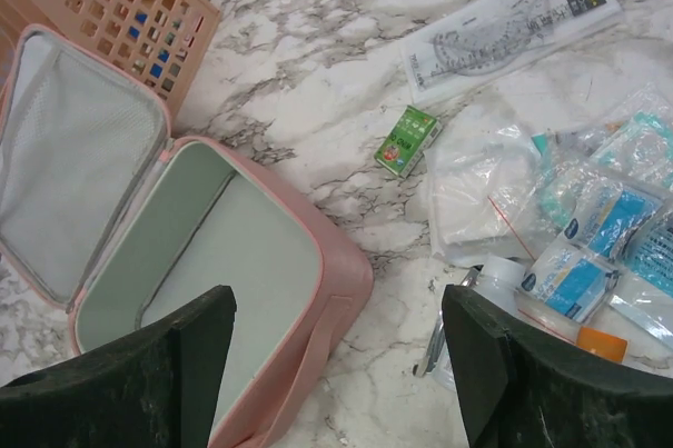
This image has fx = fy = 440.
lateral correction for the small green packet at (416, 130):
right
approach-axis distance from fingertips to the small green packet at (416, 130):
229mm
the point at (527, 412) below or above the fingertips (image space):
below
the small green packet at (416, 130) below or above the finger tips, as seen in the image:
above
